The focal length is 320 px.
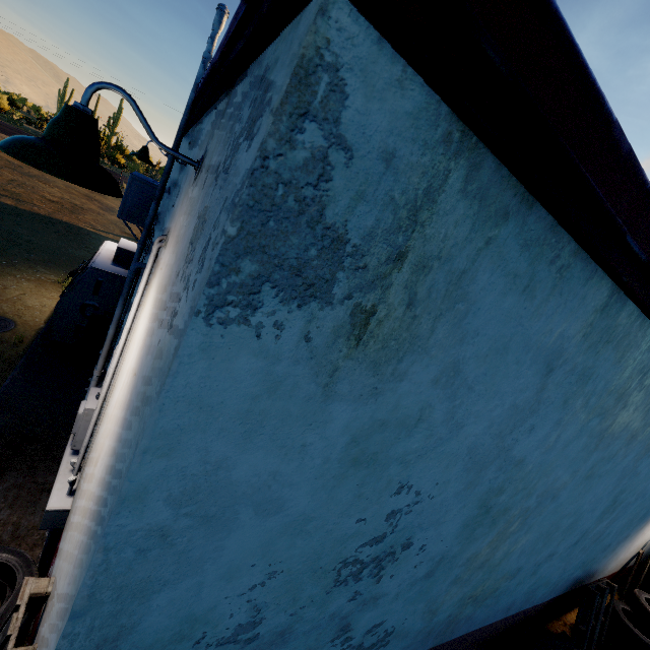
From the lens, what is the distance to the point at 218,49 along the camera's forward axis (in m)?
1.74

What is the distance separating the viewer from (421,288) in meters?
1.04

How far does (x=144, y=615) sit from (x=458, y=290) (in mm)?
1610

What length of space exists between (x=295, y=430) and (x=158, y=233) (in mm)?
2868

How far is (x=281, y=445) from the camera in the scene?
3.57 feet

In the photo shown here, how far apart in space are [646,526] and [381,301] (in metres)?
6.85

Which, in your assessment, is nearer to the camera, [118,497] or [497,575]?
[118,497]

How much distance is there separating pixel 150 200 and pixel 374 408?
3.99m

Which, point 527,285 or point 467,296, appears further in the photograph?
point 527,285

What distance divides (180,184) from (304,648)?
126 inches

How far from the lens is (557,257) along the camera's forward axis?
126 centimetres

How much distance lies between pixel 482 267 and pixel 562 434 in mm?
1582

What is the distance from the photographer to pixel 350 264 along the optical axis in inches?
35.4

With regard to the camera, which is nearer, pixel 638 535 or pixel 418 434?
pixel 418 434

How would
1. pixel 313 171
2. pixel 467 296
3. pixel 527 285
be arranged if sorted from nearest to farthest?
1. pixel 313 171
2. pixel 467 296
3. pixel 527 285

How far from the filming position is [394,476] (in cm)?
145

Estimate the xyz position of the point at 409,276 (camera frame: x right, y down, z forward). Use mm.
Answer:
(262, -149, 1003)

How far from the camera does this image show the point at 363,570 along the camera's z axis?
5.64ft

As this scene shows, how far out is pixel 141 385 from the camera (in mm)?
1171

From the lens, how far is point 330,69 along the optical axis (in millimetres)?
681

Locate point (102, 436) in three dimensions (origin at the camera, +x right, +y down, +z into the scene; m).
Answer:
(-1.34, 0.67, 1.96)

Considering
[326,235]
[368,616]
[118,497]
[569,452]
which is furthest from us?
[569,452]

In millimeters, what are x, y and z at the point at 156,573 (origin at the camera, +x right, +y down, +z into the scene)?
(-571, 844, 1104)
